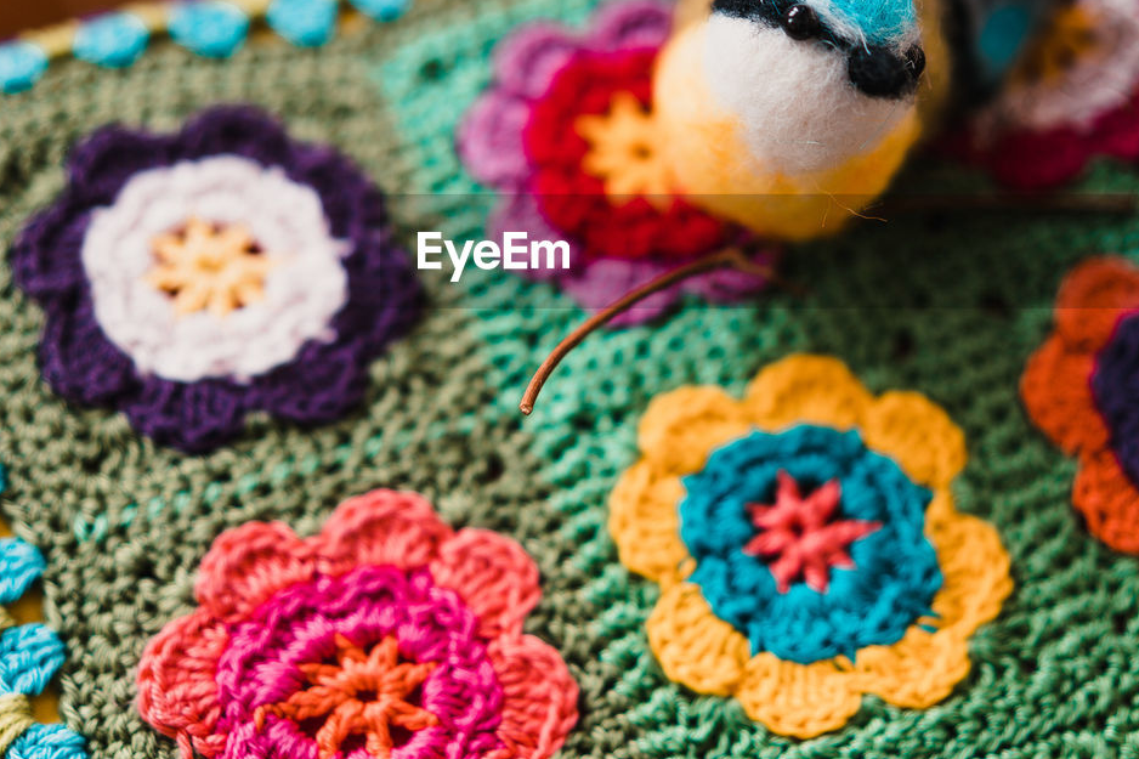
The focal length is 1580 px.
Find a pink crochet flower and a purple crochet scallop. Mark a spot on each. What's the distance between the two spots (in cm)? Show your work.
Pink crochet flower: pixel (358, 647), depth ≈ 23.4 cm
Purple crochet scallop: pixel (234, 324), depth ≈ 25.2 cm
Offset across the image ≈ 5.2 cm
Depth offset = 25.2 - 23.4 = 1.8 cm
Total distance = √(offset across the image² + depth offset²) = √(5.2² + 1.8²) = 5.5 cm
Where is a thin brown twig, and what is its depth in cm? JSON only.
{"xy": [763, 271], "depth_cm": 24.8}
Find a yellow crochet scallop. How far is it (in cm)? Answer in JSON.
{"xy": [727, 647], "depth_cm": 23.4}
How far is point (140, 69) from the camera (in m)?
0.275
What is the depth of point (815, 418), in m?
0.251
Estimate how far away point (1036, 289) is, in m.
0.261
